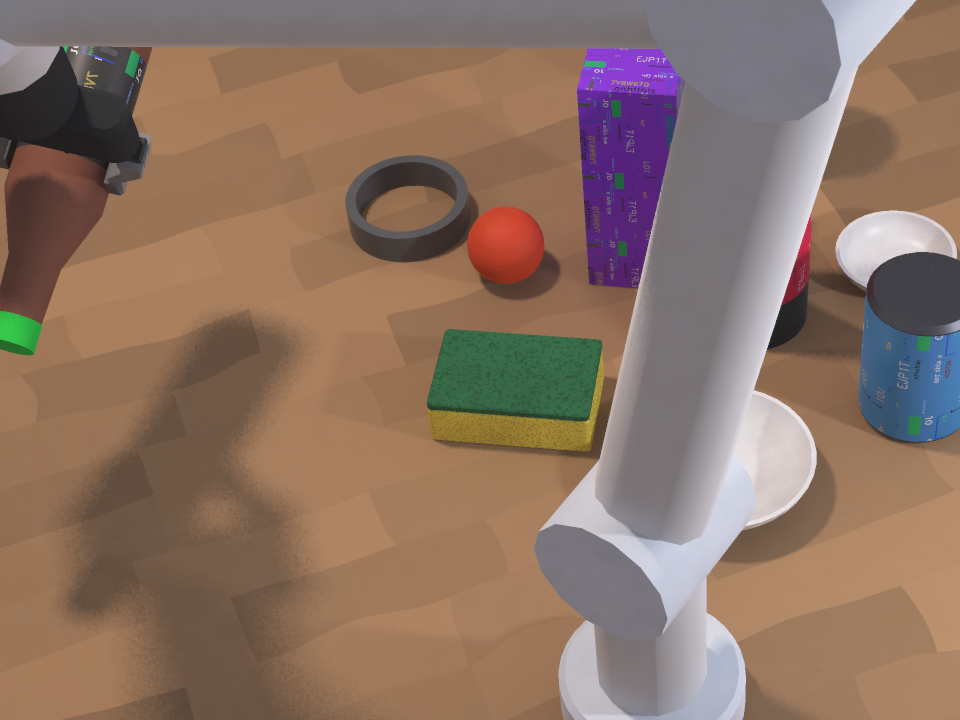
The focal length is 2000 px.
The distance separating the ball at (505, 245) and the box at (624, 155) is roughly 0.1m.
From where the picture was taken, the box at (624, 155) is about 1.3m away.
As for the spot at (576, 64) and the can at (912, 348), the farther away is the spot at (576, 64).
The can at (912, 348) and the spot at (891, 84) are 0.4m apart.
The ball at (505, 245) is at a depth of 1.4m.
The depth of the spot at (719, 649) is 1.2m.
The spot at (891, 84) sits 1.6m from the camera.
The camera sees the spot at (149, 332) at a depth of 1.4m.
